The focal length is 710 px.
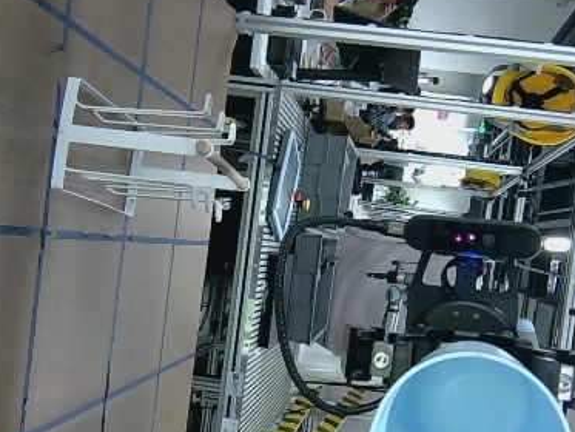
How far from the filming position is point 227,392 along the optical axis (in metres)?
2.103

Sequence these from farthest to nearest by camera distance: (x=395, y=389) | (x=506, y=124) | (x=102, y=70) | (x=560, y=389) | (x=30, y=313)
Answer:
(x=506, y=124) > (x=102, y=70) > (x=30, y=313) > (x=560, y=389) > (x=395, y=389)

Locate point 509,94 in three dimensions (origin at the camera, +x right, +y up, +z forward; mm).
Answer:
(647, 353, 2071)

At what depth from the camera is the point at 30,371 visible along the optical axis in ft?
2.741

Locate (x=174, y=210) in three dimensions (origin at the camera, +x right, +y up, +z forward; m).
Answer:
(-0.198, 0.008, 1.283)

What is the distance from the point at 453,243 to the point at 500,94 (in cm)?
175.6

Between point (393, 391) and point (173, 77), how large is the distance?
3.324ft

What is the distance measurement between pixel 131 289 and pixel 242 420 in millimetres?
1154

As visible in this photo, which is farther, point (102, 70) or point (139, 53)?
point (139, 53)

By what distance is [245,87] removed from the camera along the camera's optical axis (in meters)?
2.155

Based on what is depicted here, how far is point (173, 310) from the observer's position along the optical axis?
4.385ft

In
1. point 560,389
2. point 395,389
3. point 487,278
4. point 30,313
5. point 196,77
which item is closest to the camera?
point 395,389

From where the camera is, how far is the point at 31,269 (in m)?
0.818

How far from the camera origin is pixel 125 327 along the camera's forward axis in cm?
110.9

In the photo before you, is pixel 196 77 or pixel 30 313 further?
pixel 196 77

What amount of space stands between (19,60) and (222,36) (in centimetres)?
74.3

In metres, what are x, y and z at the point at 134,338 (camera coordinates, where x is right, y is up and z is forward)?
(-0.246, -0.199, 1.160)

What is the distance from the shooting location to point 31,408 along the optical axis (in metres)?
0.847

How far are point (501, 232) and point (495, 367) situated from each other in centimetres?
16.4

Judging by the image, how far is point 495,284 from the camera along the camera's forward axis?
0.431 m

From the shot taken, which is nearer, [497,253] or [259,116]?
[497,253]

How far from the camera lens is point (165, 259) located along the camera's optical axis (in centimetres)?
126.6

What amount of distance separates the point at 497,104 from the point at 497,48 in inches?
25.52
